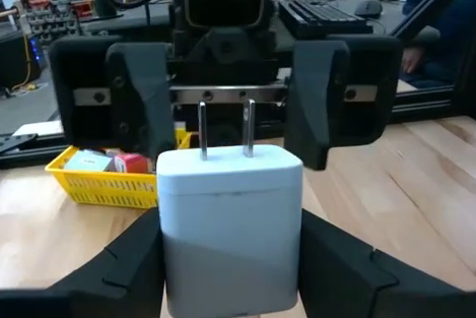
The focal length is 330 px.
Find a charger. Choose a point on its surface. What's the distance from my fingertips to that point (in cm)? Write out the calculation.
Where the fingertips would meet: at (232, 220), depth ~ 11.0 cm
Charger: at (228, 230), depth ~ 8.3 cm
Ahead = object depth - fingertip depth = 8.3 - 11.0 = -2.7 cm
Right of the fingertips ~ -0.3 cm
Down from the fingertips ~ -0.2 cm
Distance = sqrt(ahead**2 + right**2 + down**2) = sqrt((-2.7)**2 + (-0.3)**2 + (-0.2)**2) = 2.7 cm
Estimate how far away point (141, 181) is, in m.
0.35
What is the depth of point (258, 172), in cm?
8.1
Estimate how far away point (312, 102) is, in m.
0.14
